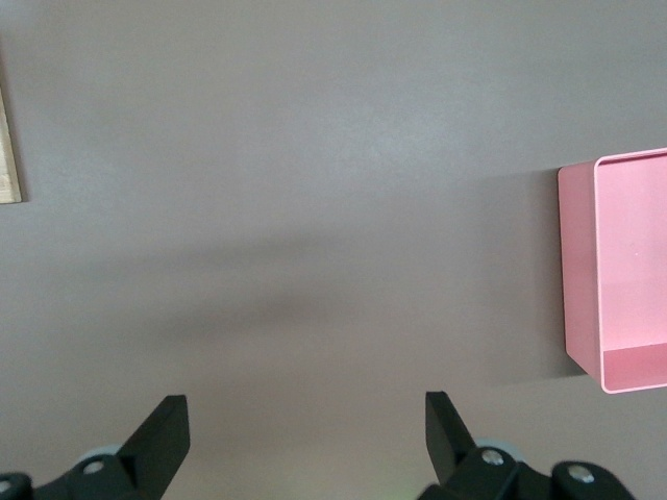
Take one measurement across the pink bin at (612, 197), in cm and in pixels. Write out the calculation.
Physical size: about 34.1 cm
Opposite edges: (612, 156), (612, 392)
Size in pixels = 392 - 156 = 236 px
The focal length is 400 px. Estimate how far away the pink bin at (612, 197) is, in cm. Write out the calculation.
Distance from the camera = focal length * physical size / size in pixels = 400 * 34.1 / 236 = 57.8 cm
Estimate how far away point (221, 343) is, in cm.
64.1
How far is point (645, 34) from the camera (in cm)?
57.7
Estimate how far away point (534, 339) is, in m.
0.647
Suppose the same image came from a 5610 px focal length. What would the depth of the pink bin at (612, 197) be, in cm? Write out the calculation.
Distance from the camera = focal length * physical size / size in pixels = 5610 * 34.1 / 236 = 810.6 cm
